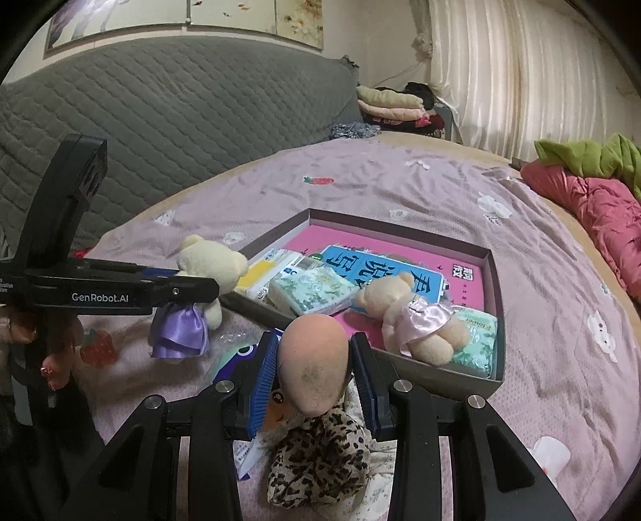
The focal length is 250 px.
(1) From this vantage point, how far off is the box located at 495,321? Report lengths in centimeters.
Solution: 18.7 centimeters.
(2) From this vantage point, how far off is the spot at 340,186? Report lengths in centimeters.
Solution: 53.3 centimeters.
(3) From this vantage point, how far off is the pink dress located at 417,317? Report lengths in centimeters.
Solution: 17.9 centimeters.
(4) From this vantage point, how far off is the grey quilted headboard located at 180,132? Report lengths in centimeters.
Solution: 56.1 centimeters.
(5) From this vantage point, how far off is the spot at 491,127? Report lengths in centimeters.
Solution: 171.6 centimeters.
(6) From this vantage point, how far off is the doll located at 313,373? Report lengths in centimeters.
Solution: 9.8 centimeters.
